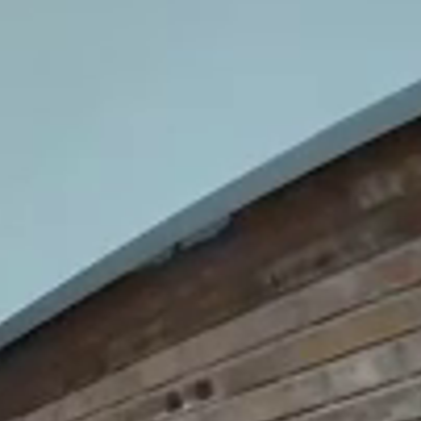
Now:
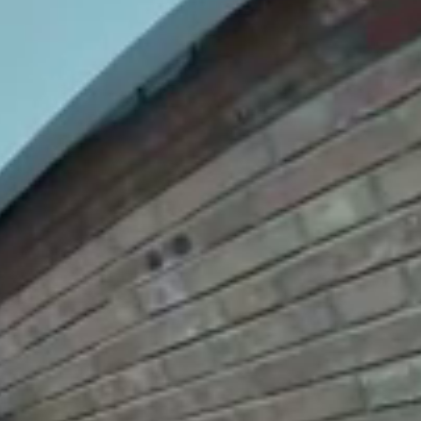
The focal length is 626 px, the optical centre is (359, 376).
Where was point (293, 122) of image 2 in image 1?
[325, 290]
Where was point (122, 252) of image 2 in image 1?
[142, 390]
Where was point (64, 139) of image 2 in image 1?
[99, 280]
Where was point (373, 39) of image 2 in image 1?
[404, 224]
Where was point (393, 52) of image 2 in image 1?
out of view
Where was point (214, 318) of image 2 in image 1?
out of view
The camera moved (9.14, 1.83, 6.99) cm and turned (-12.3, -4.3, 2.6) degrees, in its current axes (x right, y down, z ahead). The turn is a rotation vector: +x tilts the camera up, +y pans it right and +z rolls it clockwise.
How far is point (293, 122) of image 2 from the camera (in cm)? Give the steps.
Same point in image 1: (325, 290)
Lens distortion: too large to triangulate
Estimated depth: about 77.3 cm
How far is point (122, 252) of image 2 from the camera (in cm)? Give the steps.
Same point in image 1: (142, 390)
Lens distortion: too large to triangulate
Estimated depth: about 100.4 cm
